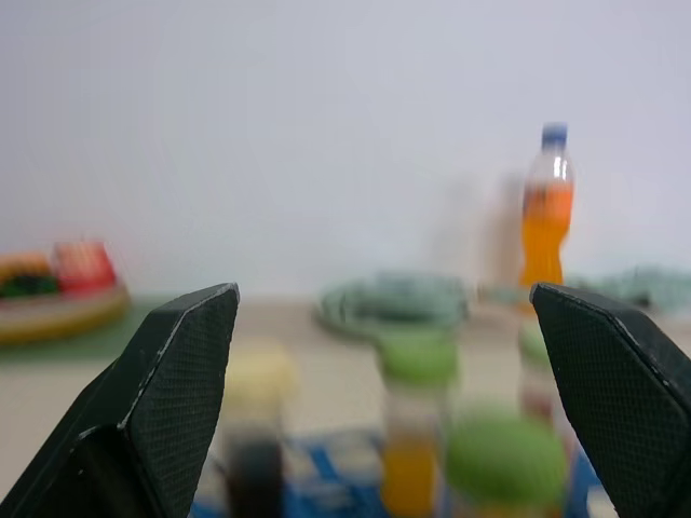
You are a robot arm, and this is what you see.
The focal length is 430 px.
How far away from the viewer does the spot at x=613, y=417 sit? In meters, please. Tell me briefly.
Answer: The depth is 0.071 m.
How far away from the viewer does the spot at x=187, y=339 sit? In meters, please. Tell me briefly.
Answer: The depth is 0.073 m.
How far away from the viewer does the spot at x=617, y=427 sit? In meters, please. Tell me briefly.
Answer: The depth is 0.070 m.
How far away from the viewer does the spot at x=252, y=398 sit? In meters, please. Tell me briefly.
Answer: The depth is 0.157 m.
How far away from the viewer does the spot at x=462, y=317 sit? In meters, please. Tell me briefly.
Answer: The depth is 0.505 m.
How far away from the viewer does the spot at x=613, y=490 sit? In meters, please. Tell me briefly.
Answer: The depth is 0.071 m.
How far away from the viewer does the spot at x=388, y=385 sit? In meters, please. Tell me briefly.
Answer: 0.173 m or so.
